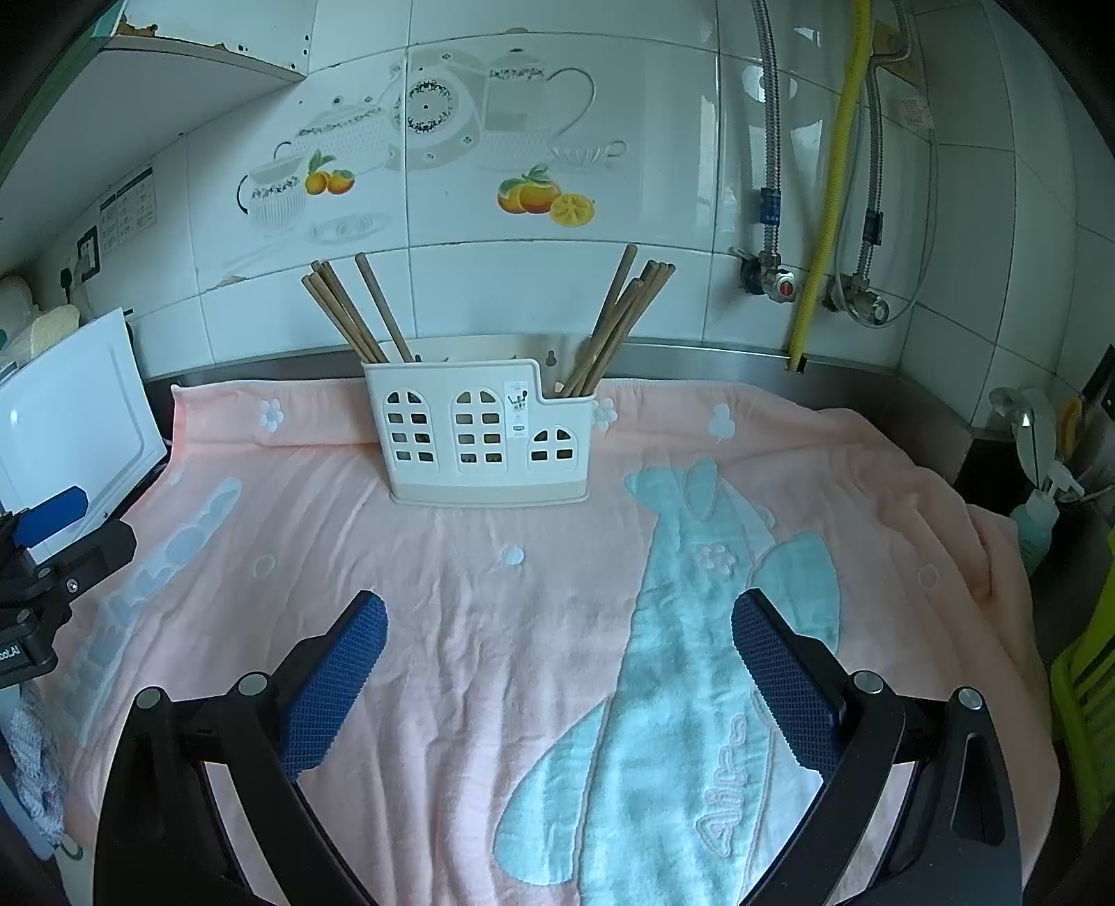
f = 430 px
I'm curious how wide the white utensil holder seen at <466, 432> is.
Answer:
That'd be about 187 millimetres.
